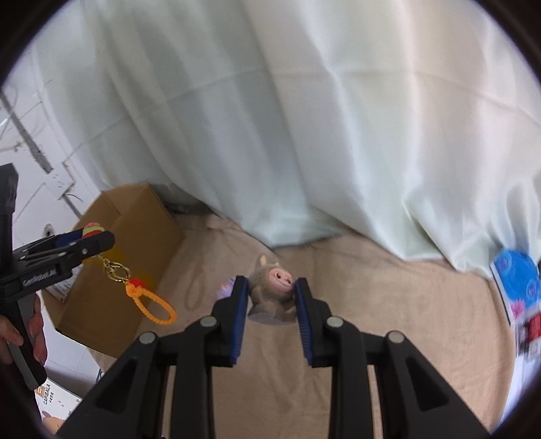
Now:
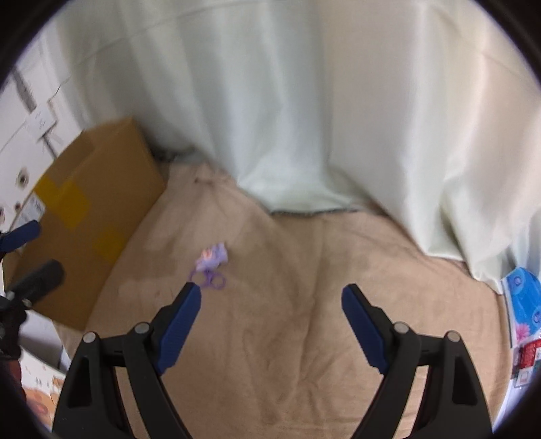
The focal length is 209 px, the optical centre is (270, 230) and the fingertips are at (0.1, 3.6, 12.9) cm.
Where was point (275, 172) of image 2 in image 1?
[269, 215]
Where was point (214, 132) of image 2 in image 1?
[215, 189]
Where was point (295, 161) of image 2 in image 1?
[284, 204]
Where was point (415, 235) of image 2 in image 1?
[387, 246]
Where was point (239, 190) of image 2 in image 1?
[243, 233]
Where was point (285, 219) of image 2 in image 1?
[283, 251]
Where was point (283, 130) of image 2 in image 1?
[269, 179]
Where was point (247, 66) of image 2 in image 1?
[230, 135]
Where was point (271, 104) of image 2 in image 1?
[255, 160]
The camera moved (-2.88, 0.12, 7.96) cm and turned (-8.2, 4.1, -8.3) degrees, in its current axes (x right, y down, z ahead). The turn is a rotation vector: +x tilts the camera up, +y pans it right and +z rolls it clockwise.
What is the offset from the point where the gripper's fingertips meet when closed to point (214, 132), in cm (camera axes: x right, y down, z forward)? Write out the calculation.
Match in image 1: (215, 189)
Lens distortion: too large to triangulate
Estimated depth ≈ 27.1 cm
Right of the camera ≈ -8.2 cm
Down from the camera ≈ -14.2 cm
Offset = (right, down, depth) - fingertips = (-8.2, -14.2, 27.1) - (0.1, 3.6, 12.9) = (-8.3, -17.8, 14.2) cm
Between the fingers? no
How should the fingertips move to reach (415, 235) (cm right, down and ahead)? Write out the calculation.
Match in image 1: (387, 246)
Lens distortion: too large to triangulate
Estimated depth ≈ 22.8 cm
Right of the camera ≈ 19.2 cm
Down from the camera ≈ 0.7 cm
Offset = (right, down, depth) - fingertips = (19.2, 0.7, 22.8) - (0.1, 3.6, 12.9) = (19.1, -2.9, 9.9) cm
Between the fingers? no
